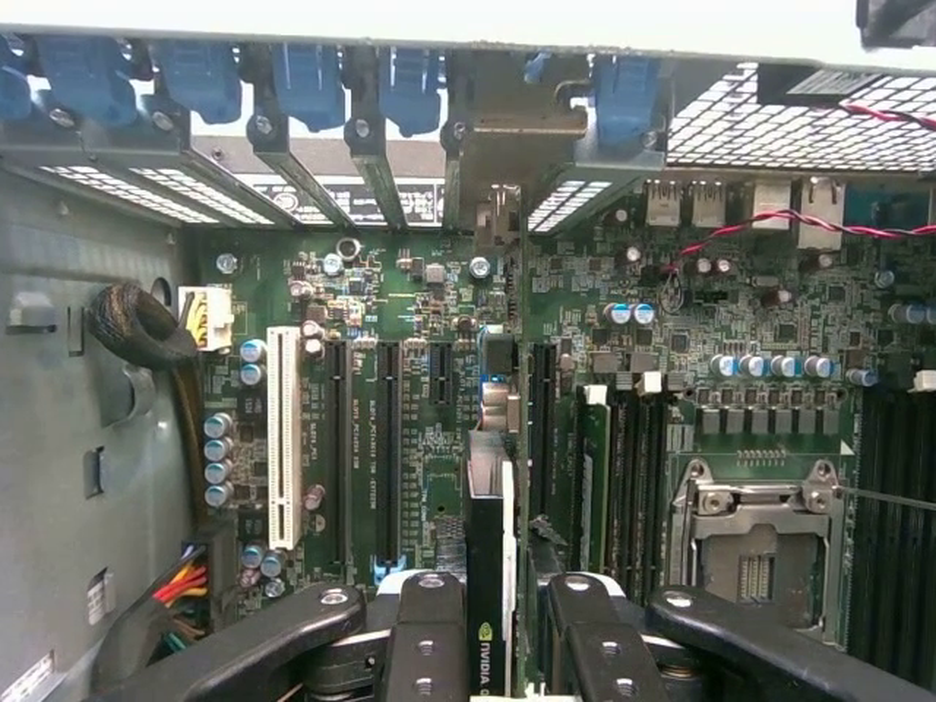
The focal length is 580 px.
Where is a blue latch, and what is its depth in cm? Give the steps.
Position in the image: (315, 81)
Opposite edges: (277, 92), (339, 81)
Size in the image = √((339 − 277)² + (92 − 81)²) = 63 px
Physical size ≈ 1.2 cm
Distance from the camera = focal length × physical size / size in the image = 580 × 1.2 / 63 = 11.0 cm
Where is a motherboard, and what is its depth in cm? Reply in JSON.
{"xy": [426, 440], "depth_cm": 23.5}
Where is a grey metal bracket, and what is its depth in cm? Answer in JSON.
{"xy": [505, 163], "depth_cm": 13.2}
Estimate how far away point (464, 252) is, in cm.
23.1
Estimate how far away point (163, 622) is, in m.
0.18
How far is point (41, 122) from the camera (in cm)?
11.6
